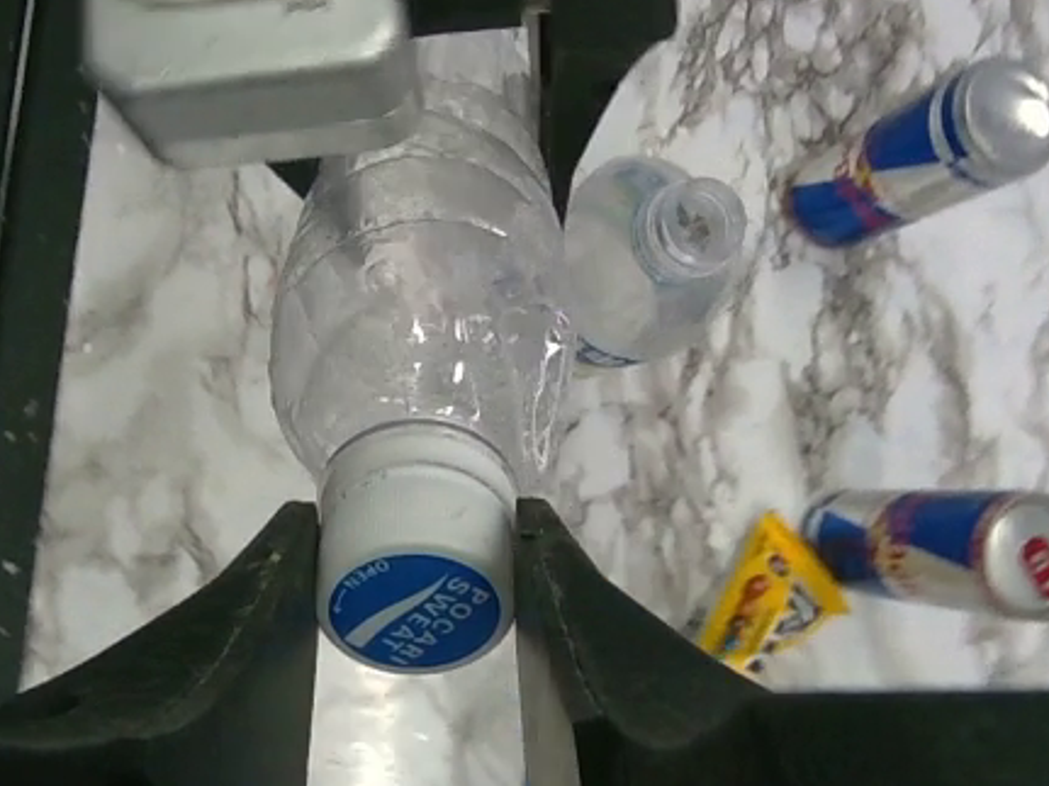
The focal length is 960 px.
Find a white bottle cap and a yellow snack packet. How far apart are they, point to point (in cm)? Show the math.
White bottle cap: at (417, 500), depth ≈ 13.3 cm
Yellow snack packet: at (780, 597), depth ≈ 45.9 cm
Gap across the image ≈ 18.0 cm
Depth gap = 45.9 - 13.3 = 32.6 cm
Distance = sqrt(gap across the image^2 + depth gap^2) = sqrt(18.0^2 + 32.6^2) = 37.2 cm
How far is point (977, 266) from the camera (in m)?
0.54
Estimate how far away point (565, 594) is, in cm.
10.2
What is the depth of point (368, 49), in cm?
11.6
